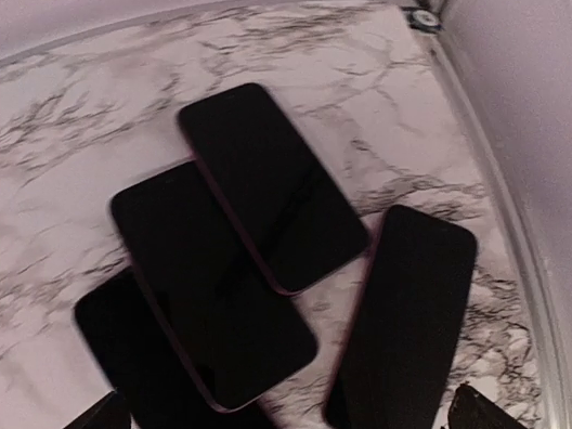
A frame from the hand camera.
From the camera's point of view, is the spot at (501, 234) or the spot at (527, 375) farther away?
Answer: the spot at (501, 234)
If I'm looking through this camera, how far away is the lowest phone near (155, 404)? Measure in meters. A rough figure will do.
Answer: 0.19 m
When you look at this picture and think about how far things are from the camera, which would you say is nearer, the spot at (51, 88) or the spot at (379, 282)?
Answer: the spot at (379, 282)
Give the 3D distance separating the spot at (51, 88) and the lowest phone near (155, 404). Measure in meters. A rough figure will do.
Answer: 0.27 m
